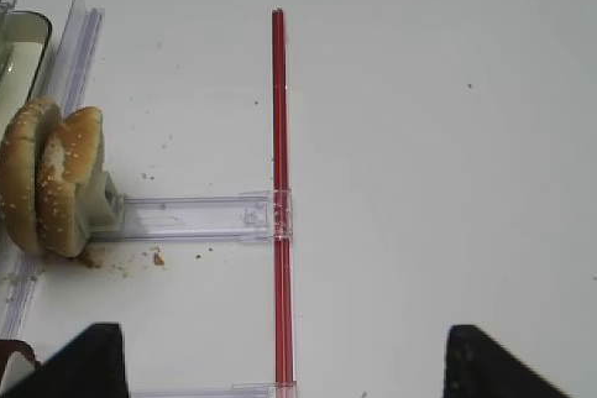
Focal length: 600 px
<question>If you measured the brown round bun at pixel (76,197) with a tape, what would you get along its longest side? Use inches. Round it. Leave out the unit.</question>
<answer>3</answer>
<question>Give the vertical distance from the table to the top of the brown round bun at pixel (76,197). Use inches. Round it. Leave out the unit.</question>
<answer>3</answer>
